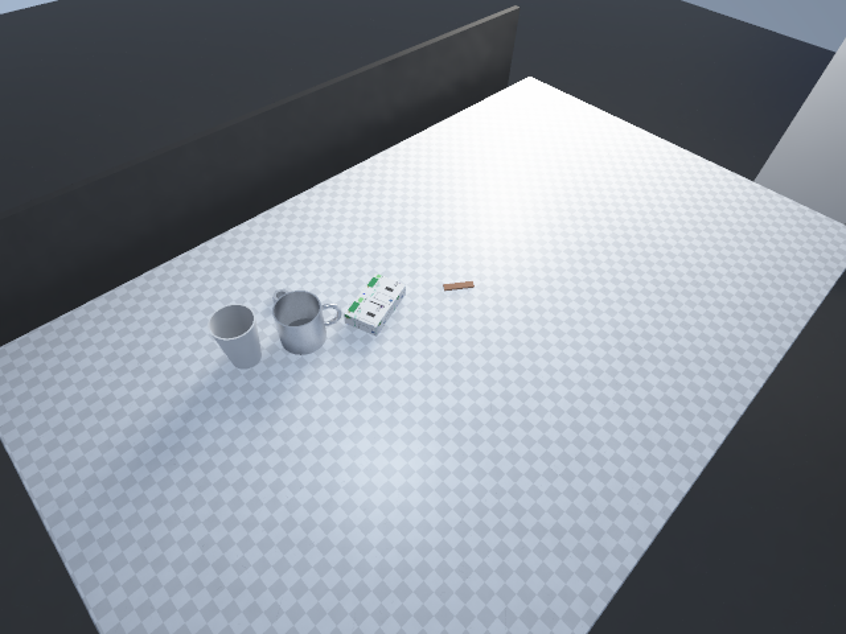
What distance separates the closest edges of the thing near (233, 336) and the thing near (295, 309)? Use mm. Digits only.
31

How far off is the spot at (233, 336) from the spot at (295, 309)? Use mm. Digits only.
127

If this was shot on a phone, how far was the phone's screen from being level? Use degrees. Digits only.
39

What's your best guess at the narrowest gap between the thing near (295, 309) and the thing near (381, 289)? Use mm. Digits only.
9

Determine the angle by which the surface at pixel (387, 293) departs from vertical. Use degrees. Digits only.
89

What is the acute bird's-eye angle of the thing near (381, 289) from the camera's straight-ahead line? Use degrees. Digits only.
24

